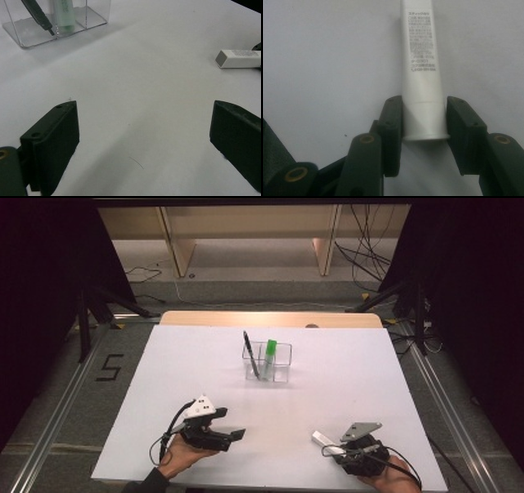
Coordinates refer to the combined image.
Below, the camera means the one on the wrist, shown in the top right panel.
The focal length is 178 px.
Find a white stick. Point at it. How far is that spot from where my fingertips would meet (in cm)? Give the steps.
Where the fingertips would meet: pixel (422, 111), depth: about 11.2 cm
White stick: pixel (419, 61), depth: about 8.7 cm
Forward = object depth - fingertip depth = 8.7 - 11.2 = -2.5 cm
Right of the fingertips: about -0.3 cm
Down from the fingertips: about -2.6 cm
Straight-line distance = sqrt(forward^2 + right^2 + down^2) = sqrt((-2.5)^2 + (-0.3)^2 + (-2.6)^2) = 3.6 cm
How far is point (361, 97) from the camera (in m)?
0.116
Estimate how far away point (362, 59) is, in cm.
12.1
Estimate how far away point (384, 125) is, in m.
0.069
